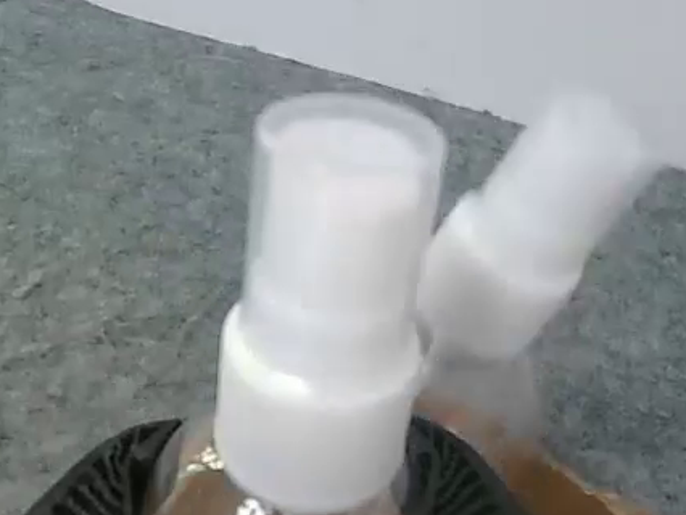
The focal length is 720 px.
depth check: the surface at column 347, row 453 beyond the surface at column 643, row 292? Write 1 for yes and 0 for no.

0

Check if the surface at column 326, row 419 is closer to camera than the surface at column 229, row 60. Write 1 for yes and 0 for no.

1

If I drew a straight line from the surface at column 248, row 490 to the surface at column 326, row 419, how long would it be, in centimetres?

1.9cm

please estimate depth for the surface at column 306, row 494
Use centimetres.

10.2cm

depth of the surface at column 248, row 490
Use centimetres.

10.4cm

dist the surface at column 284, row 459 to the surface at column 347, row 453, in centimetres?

0.9cm

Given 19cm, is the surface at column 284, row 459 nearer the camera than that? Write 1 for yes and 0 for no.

1

